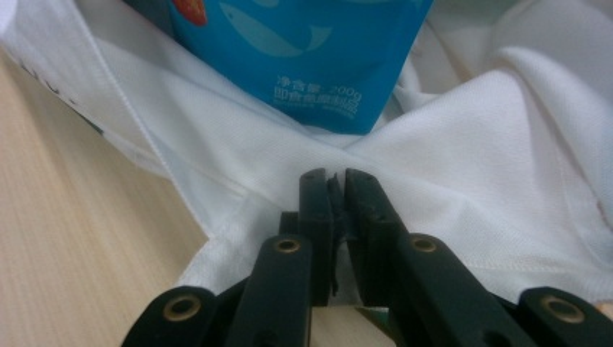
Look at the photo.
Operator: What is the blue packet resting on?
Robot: The blue packet is resting on white fabric.
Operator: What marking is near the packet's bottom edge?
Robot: There is small pale printed text, including Chinese characters and "200g".
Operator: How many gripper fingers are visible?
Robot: Two.
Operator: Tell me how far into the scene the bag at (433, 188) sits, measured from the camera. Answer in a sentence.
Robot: The picture puts the bag at (433, 188) at a depth of 11.9 cm.
